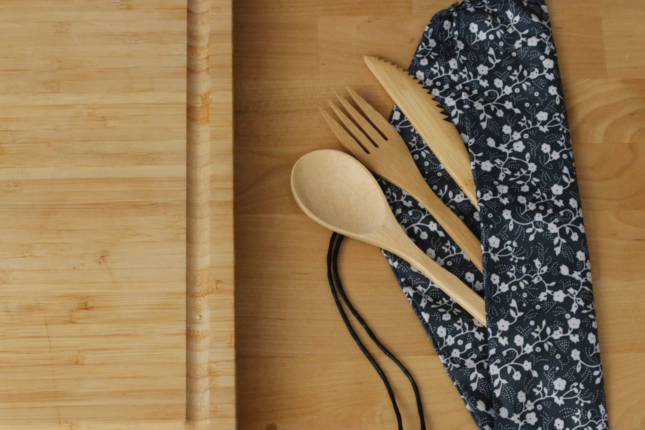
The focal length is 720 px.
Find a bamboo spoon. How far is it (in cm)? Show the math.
Location: (366, 217)
Edge pixels: (298, 161), (484, 314)
Span in pixels = sqrt((484 - 298)^2 + (314 - 161)^2) = 241 px
Physical span: about 12.5 cm
Distance = focal length * physical span / span in pixels = 720 * 12.5 / 241 = 37.3 cm
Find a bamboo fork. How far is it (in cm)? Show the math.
Location: (395, 165)
Edge pixels: (336, 94), (481, 269)
Span in pixels = sqrt((481 - 336)^2 + (269 - 94)^2) = 227 px
Physical span: about 12.0 cm
Distance = focal length * physical span / span in pixels = 720 * 12.0 / 227 = 38.1 cm
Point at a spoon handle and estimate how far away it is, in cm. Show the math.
Location: (440, 277)
Edge pixels: (395, 233), (485, 322)
Span in pixels = sqrt((485 - 395)^2 + (322 - 233)^2) = 127 px
Physical span: about 6.4 cm
Distance = focal length * physical span / span in pixels = 720 * 6.4 / 127 = 36.3 cm
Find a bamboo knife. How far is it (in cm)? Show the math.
Location: (427, 121)
Edge pixels: (368, 55), (478, 208)
Span in pixels = sqrt((478 - 368)^2 + (208 - 55)^2) = 188 px
Physical span: about 10.0 cm
Distance = focal length * physical span / span in pixels = 720 * 10.0 / 188 = 38.3 cm
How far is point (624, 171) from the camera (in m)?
0.393
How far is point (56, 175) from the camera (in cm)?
35.4
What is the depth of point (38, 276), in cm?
34.4
